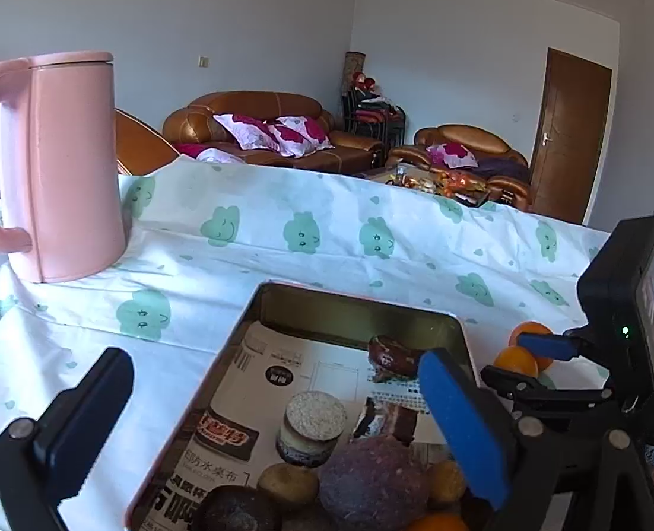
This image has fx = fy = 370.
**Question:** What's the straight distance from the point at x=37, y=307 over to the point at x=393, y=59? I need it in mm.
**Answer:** 4858 mm

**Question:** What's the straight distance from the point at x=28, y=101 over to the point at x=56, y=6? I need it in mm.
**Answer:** 2250 mm

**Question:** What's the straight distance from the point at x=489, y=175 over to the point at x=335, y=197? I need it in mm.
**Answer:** 3428 mm

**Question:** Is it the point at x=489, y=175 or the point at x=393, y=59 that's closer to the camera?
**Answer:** The point at x=489, y=175, I think.

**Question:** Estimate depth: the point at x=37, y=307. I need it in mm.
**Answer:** 235 mm or so.

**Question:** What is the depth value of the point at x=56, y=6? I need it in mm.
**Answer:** 1297 mm from the camera.

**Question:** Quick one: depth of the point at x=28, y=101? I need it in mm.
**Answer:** The depth is 198 mm.

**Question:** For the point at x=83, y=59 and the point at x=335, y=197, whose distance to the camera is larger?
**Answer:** The point at x=335, y=197 is deeper.

